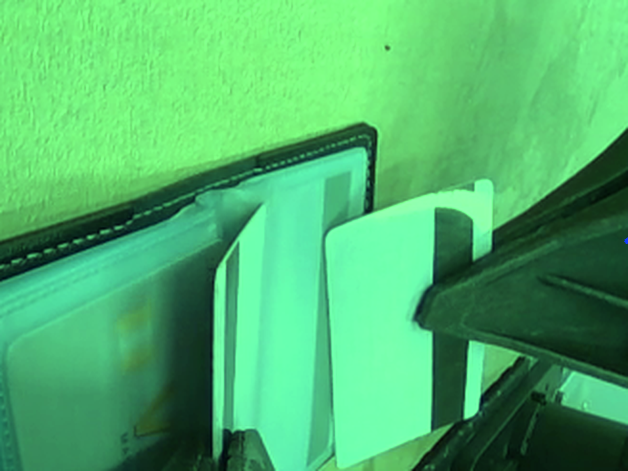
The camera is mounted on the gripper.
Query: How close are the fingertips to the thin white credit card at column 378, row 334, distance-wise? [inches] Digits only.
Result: 3.2
